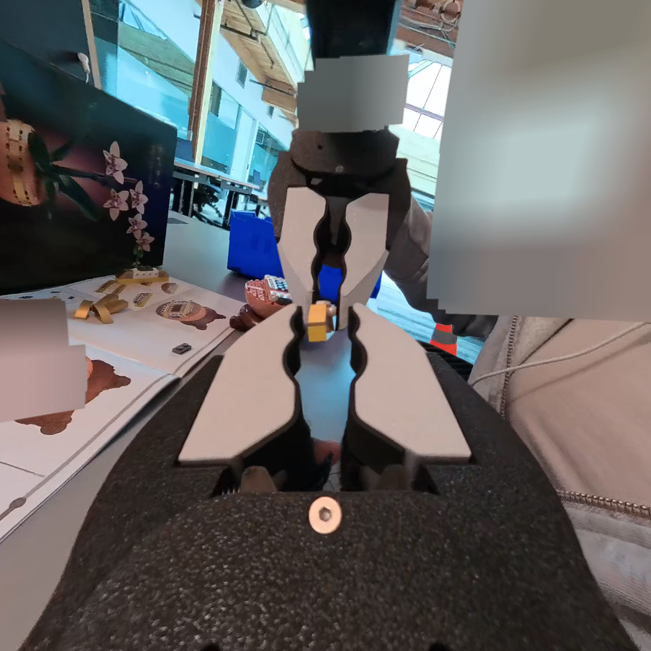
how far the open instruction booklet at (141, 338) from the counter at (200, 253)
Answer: Approximately 13.8 in.
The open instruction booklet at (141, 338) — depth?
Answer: Approximately 10.0 in.
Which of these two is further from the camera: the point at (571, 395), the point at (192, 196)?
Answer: The point at (192, 196).
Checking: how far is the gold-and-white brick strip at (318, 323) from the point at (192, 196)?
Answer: Approximately 144.9 in.
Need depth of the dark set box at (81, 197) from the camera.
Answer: Approximately 10.8 in.
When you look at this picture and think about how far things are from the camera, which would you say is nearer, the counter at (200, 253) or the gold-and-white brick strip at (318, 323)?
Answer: The gold-and-white brick strip.
